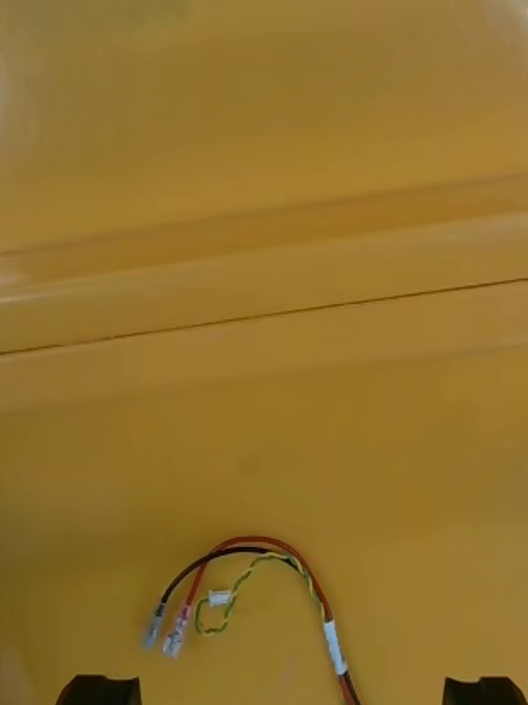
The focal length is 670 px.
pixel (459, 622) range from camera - 24.8 centimetres
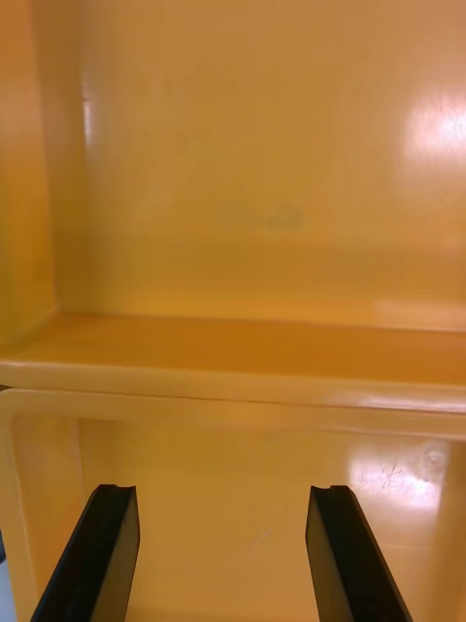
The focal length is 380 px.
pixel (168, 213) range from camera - 22.9 centimetres
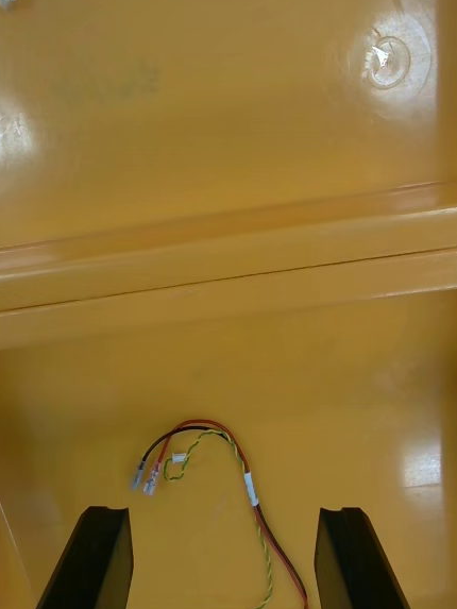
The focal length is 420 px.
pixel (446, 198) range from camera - 17.0 centimetres
